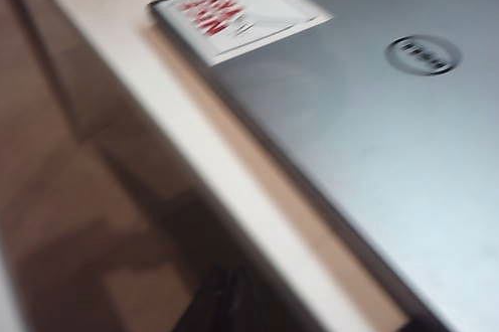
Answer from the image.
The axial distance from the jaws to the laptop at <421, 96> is 15.4 centimeters.
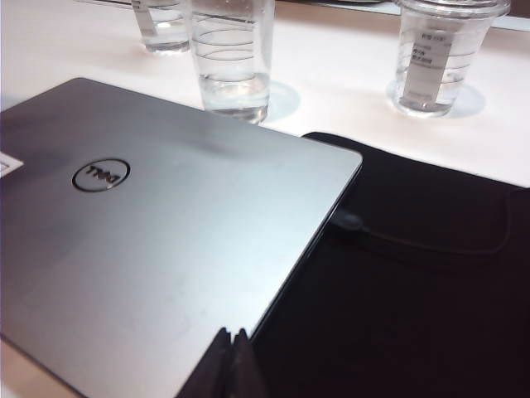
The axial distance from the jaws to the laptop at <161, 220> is 13.2 centimeters.
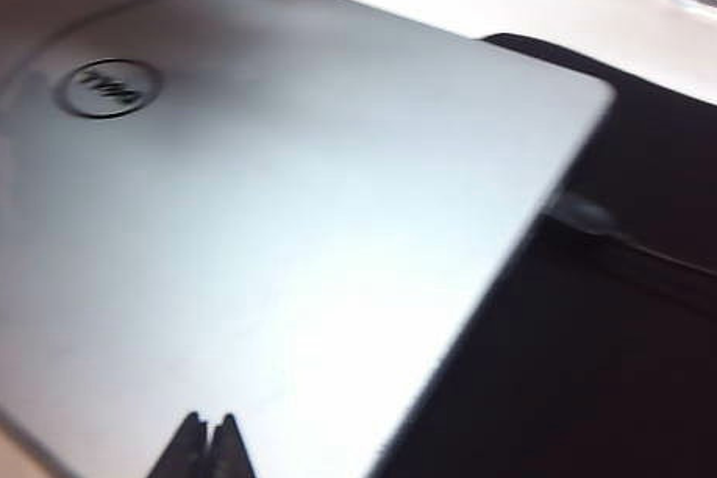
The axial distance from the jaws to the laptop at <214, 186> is 13.6 centimeters.
